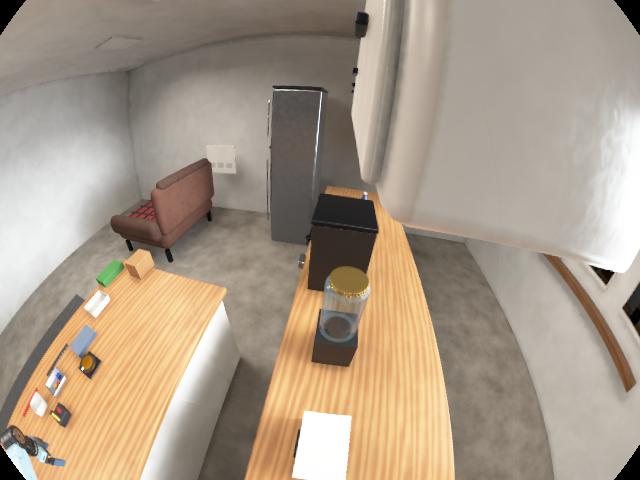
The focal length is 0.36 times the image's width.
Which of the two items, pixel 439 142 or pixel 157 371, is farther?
pixel 157 371

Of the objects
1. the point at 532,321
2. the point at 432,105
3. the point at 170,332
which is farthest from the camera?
the point at 532,321

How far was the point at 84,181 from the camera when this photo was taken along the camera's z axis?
2657 millimetres

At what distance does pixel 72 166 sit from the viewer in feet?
7.452

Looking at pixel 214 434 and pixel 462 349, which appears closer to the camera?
pixel 214 434

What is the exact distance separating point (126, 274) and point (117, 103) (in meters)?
4.509

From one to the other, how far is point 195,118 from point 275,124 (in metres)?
2.118

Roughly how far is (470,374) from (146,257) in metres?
3.257

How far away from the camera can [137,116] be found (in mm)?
3367

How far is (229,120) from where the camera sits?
3.407m

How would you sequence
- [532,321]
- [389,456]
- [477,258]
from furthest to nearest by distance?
[477,258]
[532,321]
[389,456]

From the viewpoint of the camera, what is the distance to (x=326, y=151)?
140.36 inches

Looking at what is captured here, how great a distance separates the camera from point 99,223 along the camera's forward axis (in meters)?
3.247

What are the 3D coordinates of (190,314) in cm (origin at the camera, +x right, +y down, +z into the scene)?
(-79.8, 45.9, 120.3)

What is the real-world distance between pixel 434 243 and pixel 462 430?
3274 mm

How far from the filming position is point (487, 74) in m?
0.102

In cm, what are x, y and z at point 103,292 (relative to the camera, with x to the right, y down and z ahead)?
(-157.5, 38.2, 110.2)

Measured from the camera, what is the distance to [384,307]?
4.708 feet

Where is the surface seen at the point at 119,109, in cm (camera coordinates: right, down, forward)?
(-434.4, -282.7, 300.3)

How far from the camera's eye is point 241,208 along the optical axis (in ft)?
14.279

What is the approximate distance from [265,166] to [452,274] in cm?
365.1

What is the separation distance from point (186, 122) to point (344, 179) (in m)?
3.223

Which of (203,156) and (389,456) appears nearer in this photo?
(389,456)
